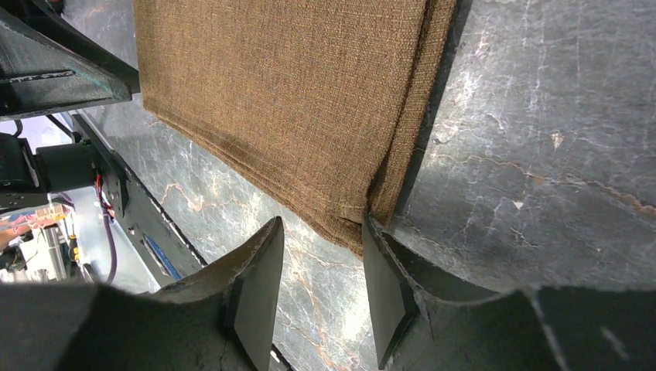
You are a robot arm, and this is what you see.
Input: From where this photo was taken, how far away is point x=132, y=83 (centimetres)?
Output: 24.6 centimetres
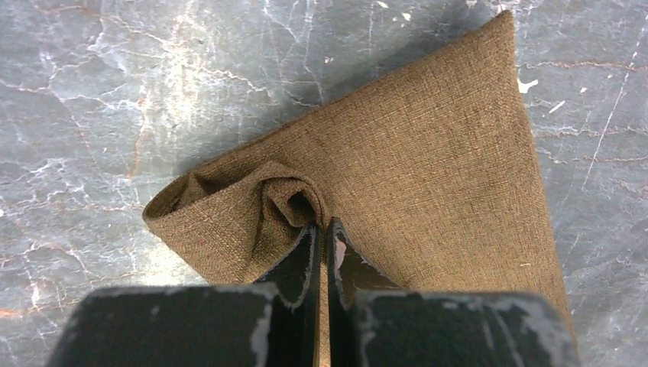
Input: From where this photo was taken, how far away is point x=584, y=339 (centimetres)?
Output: 25.5 centimetres
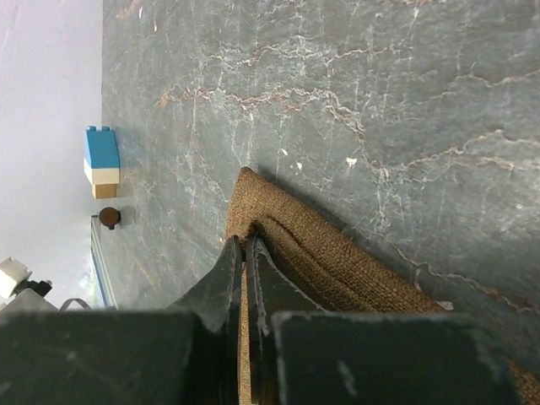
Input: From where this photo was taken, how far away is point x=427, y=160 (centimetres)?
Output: 9.5 centimetres
